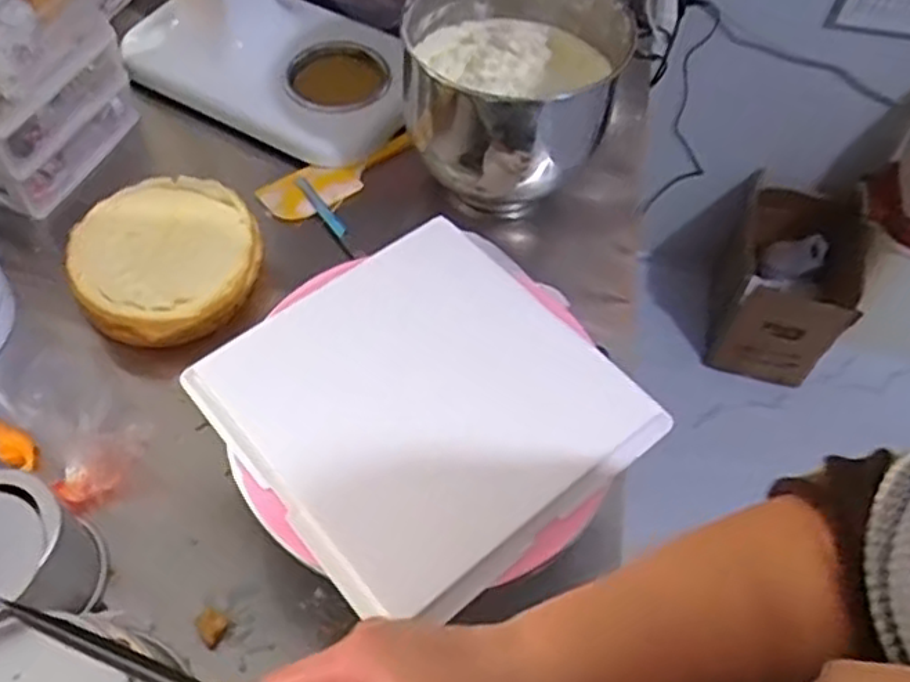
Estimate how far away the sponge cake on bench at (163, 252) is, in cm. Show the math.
Opposite edges: (65, 262), (262, 262)
Physical span ≈ 19.6 cm
Span in pixels = 262 - 65 = 197 px
Focal length ≈ 820 px
Depth = focal length · physical span / span in pixels = 820 · 19.6 / 197 = 81.6 cm
